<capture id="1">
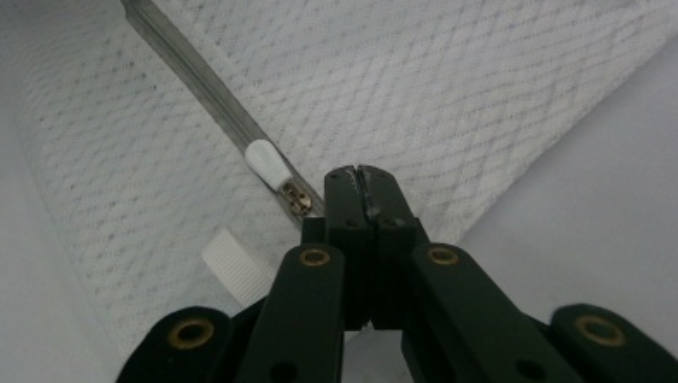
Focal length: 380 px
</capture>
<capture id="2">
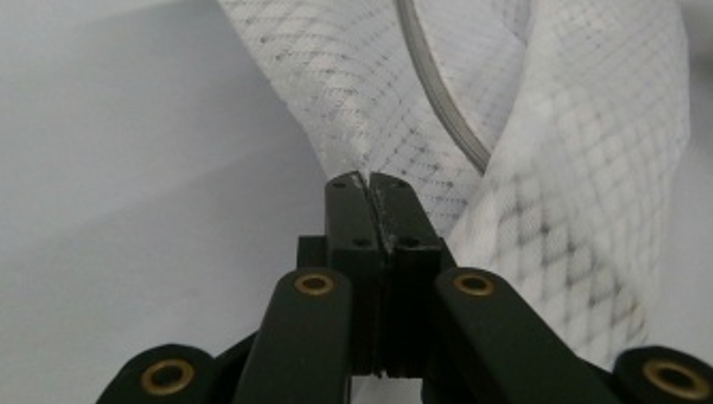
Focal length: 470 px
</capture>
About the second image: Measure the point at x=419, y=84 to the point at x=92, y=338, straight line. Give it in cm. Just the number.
14.2
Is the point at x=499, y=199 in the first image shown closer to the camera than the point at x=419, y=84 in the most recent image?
Yep
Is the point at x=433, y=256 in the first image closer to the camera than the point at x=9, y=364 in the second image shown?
Yep
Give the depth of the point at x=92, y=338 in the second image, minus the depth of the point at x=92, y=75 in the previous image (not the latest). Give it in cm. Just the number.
-5.0
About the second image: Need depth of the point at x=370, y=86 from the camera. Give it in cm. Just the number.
15.8
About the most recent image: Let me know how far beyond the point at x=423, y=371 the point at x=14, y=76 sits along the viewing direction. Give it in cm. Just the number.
5.6
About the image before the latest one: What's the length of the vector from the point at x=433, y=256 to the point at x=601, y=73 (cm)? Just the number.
9.6
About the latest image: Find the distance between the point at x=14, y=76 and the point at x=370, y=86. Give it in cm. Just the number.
11.7
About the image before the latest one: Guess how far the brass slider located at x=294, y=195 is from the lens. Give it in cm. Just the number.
11.1
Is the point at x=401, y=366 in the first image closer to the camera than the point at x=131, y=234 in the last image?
Yep
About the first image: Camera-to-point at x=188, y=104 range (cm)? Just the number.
15.0
